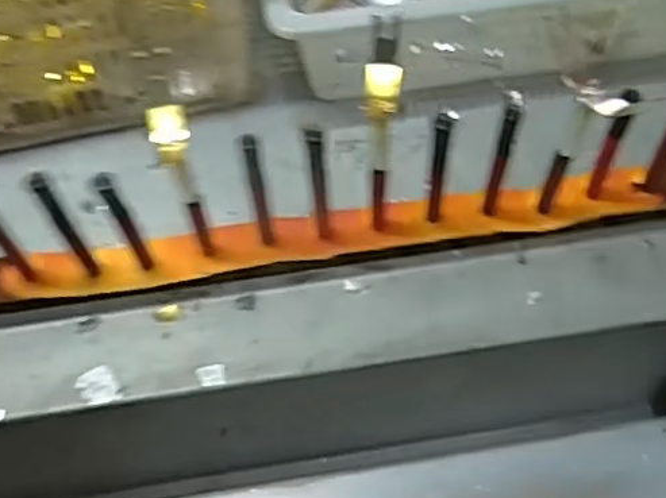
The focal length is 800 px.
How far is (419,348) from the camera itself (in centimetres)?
71.7

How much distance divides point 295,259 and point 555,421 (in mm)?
332

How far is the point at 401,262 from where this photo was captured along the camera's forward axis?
74.9 centimetres

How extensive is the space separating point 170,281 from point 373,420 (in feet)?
0.847

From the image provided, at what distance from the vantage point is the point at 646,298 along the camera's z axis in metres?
0.724

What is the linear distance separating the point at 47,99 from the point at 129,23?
116 millimetres

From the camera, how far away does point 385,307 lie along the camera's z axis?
2.374 ft

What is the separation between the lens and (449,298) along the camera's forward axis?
729 millimetres

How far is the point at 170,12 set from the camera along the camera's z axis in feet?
2.515

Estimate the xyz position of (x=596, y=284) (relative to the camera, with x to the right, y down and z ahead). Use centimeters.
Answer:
(24.3, 3.2, 72.7)

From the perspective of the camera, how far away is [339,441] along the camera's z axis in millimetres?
843

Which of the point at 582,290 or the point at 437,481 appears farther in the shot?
the point at 437,481

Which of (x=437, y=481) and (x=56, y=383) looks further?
(x=437, y=481)

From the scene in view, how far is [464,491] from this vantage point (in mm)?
815

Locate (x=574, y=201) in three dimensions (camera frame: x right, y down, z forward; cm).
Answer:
(22.7, -4.5, 73.8)

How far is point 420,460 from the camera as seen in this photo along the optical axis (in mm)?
833

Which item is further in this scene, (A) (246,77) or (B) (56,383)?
(A) (246,77)

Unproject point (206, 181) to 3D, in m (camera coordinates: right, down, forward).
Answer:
(-0.136, -0.074, 0.870)

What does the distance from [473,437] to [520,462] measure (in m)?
0.054

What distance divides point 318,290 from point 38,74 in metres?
0.344

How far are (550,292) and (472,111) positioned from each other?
0.244 metres
